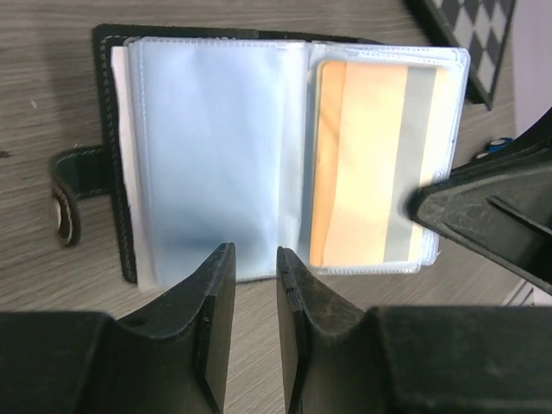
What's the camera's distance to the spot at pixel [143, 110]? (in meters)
0.126 meters
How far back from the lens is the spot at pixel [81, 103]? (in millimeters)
177 millimeters
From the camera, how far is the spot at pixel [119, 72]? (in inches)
4.8 inches
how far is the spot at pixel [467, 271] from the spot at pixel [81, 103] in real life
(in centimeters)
48.3 centimeters
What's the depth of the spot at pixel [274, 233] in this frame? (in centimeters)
16.0 centimeters
